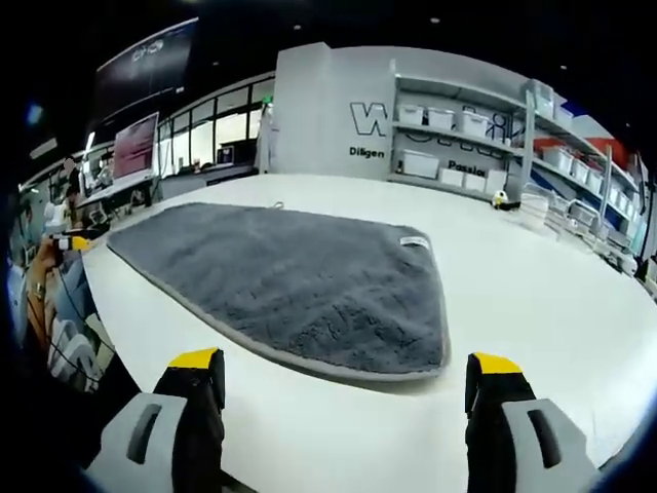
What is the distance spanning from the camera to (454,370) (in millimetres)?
137

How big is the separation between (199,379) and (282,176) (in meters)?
1.281

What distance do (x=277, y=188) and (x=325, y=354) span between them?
2.525ft

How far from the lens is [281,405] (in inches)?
4.42

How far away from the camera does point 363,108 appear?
91.98 inches

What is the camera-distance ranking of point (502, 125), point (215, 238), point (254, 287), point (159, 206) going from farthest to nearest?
point (502, 125), point (159, 206), point (215, 238), point (254, 287)

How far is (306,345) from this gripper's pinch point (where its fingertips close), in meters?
0.046

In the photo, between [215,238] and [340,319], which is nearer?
[340,319]

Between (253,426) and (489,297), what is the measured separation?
0.908 ft

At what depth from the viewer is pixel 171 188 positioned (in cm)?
221.1

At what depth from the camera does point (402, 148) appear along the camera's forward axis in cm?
242.0

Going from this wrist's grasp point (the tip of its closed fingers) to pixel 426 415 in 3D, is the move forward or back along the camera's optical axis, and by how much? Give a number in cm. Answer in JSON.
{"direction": "back", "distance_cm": 2.2}

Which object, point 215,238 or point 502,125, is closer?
point 215,238

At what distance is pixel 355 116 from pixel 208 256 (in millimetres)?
2836

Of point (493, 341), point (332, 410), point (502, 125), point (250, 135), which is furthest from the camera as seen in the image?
point (250, 135)

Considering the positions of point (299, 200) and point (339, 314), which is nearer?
point (339, 314)

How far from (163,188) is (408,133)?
3454 millimetres

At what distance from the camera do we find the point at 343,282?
232mm

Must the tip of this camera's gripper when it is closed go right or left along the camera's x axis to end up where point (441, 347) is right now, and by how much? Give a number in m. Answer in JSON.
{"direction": "right", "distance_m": 0.069}

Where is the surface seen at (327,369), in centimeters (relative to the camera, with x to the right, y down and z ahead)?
(-0.9, 7.9, 13.7)

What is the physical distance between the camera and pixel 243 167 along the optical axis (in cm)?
248.6

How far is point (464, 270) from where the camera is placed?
283 millimetres

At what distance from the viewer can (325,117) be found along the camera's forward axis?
2.483 metres

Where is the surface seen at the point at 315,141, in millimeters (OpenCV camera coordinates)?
(-338, -1556, 2637)

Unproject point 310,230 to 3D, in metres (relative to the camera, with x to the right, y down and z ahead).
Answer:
(-0.052, -0.044, 0.371)

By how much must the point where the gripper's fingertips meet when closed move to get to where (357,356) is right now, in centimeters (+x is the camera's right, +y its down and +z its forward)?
(0.1, 1.7, 1.7)

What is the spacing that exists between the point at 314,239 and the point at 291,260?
7.2 centimetres
